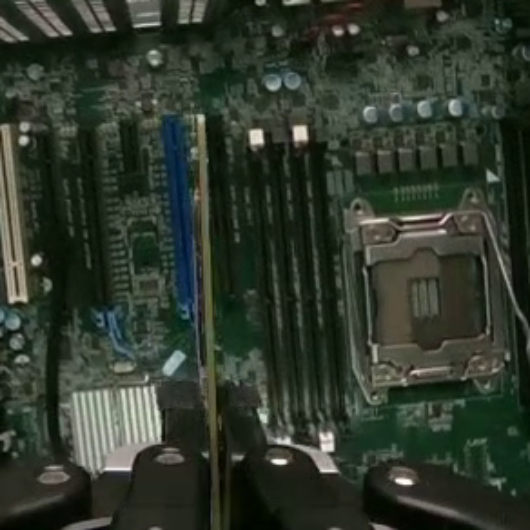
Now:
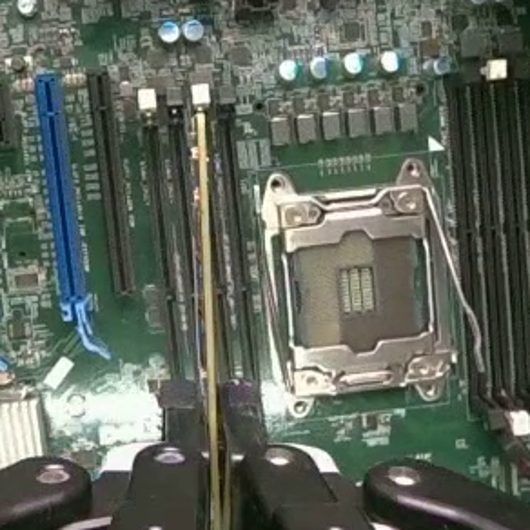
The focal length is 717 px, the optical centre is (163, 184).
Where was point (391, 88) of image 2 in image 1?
[455, 129]
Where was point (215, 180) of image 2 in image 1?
[307, 204]
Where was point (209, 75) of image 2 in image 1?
[304, 117]
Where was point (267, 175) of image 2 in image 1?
[351, 200]
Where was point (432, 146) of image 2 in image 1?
[490, 177]
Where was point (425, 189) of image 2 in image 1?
[483, 214]
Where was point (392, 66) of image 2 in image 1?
[457, 111]
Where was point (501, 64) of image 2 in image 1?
out of view
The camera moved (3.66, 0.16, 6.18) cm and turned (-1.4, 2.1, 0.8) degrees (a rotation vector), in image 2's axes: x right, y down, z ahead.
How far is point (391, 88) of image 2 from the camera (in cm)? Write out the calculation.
Match in image 1: (455, 129)
Lens distortion: small
Without the rotation = (455, 129) rotated by (1.4, -2.1, -0.8) degrees = (425, 108)
Parallax in x = 425 - 391 = 34 px
Pixels from centre = 425 - 163 = 262 px
Depth = (focal length × move right - pixels from centre × move ahead) / parallax = (717 × 3.66 - 262 × 6.18) / 34 = (2624.22 - 1619.16) / 34 = 1005.06 / 34 = 29.6 cm
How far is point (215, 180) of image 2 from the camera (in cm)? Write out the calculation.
Match in image 1: (307, 204)
Lens distortion: small
Without the rotation = (307, 204) rotated by (1.4, -2.1, -0.8) degrees = (280, 185)
Parallax in x = 280 - 215 = 65 px
Pixels from centre = 280 - 163 = 117 px
Depth = (focal length × move right - pixels from centre × move ahead) / parallax = (717 × 3.66 - 117 × 6.18) / 65 = (2624.22 - 723.06) / 65 = 1901.16 / 65 = 29.2 cm
